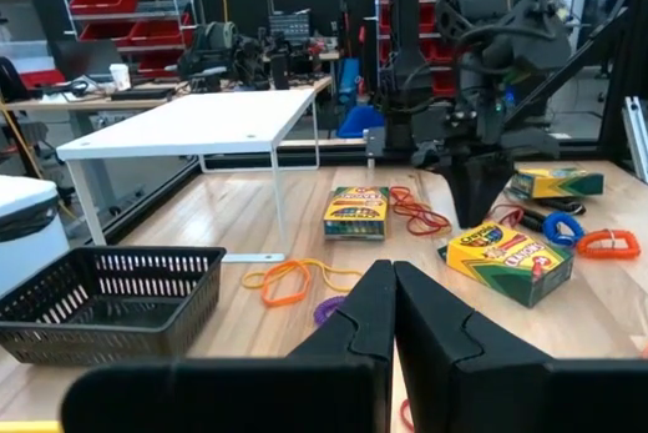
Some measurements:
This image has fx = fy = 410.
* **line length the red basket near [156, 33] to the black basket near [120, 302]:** 378 cm
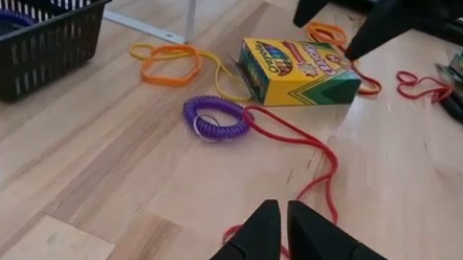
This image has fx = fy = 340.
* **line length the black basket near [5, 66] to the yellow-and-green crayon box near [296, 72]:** 21 cm
